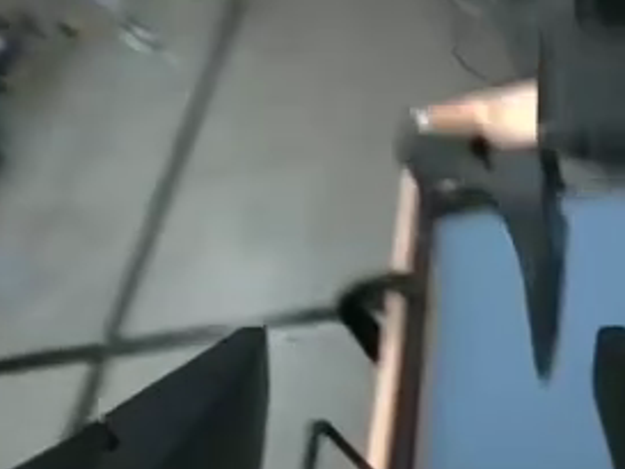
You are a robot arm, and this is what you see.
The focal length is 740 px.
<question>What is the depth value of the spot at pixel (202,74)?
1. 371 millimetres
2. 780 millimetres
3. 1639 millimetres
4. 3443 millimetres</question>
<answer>4. 3443 millimetres</answer>
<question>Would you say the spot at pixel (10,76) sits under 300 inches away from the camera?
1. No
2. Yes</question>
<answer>2. Yes</answer>
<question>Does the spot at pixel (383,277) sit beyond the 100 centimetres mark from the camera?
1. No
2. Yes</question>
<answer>1. No</answer>
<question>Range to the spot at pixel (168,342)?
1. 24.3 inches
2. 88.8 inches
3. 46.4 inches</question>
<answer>2. 88.8 inches</answer>
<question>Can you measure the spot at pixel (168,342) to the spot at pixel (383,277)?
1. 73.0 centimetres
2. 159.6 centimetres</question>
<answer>2. 159.6 centimetres</answer>
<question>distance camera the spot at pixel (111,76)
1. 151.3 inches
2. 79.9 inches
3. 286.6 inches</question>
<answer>1. 151.3 inches</answer>
